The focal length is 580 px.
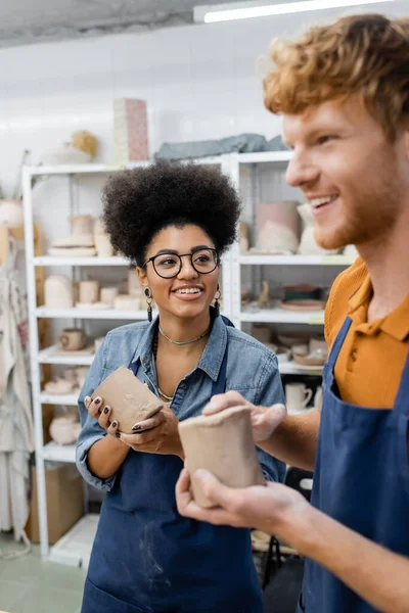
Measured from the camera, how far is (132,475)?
150 cm

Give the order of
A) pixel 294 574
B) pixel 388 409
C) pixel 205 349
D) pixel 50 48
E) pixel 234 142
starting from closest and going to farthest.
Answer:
pixel 388 409 → pixel 205 349 → pixel 294 574 → pixel 234 142 → pixel 50 48

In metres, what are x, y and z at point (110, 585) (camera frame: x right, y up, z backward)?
(-0.24, -0.72, -1.50)

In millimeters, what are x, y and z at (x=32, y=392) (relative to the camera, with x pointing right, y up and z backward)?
(-1117, -560, -3775)

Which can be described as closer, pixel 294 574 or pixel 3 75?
pixel 294 574

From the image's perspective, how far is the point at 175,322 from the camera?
1581 millimetres

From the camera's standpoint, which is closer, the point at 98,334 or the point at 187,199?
the point at 187,199

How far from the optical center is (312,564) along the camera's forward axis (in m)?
1.08

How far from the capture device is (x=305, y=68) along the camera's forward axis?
820mm

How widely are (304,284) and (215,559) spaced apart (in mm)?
2123

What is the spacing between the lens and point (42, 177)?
3.59 m

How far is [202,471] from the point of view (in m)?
0.83

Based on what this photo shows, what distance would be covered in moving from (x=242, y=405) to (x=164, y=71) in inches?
124

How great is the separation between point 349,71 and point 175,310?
2.75ft

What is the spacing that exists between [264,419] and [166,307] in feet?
1.92

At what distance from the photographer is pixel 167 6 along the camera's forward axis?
3.43 meters

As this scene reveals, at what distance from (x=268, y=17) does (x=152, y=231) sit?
7.79 ft

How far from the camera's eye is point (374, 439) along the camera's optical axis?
0.86 metres

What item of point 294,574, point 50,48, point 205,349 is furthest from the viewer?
point 50,48

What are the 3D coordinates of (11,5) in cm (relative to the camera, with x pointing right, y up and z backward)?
(-111, 173, -334)

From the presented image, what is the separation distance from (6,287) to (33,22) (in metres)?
1.70

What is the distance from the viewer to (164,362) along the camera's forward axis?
160 centimetres

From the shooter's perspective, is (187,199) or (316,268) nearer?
(187,199)
